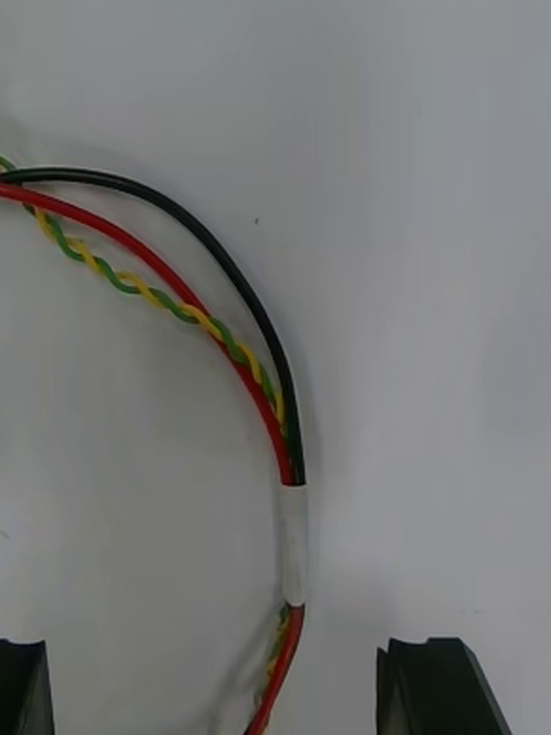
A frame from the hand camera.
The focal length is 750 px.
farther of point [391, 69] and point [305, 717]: Point [305, 717].
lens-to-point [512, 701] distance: 14.7 cm.
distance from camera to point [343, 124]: 10.3 cm.
